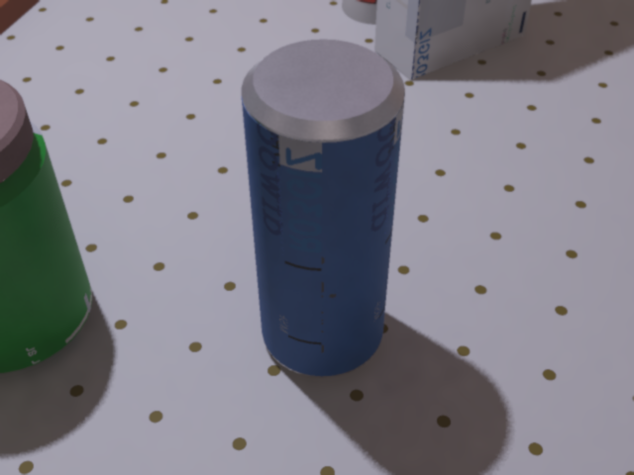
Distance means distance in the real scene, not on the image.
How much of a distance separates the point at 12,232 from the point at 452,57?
0.301 metres

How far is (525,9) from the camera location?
501 mm

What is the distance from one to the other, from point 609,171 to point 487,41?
125 mm

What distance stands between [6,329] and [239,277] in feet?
0.349

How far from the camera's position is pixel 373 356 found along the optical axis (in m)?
0.343

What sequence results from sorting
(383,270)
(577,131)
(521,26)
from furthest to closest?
1. (521,26)
2. (577,131)
3. (383,270)

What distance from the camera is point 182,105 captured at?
468 millimetres

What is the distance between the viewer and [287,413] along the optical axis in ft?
1.064

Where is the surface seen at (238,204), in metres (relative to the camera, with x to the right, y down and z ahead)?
(-0.040, -0.017, 0.409)

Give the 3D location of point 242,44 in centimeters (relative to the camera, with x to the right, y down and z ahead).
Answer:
(-4.8, -12.4, 51.3)

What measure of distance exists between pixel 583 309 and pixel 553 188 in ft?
0.264

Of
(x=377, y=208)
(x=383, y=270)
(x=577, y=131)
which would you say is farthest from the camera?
(x=577, y=131)

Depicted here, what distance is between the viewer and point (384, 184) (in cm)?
26.7

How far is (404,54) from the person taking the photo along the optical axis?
47.9cm

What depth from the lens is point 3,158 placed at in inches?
10.75

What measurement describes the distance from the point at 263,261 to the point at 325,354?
50 millimetres

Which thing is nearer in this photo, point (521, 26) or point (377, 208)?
point (377, 208)

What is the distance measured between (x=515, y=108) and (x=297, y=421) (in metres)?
0.241

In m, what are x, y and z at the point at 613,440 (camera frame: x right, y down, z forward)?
(0.117, 0.080, 0.315)

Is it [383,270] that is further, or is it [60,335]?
[60,335]

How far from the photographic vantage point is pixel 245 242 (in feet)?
1.281

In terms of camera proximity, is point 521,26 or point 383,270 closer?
point 383,270

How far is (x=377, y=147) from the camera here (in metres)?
0.251
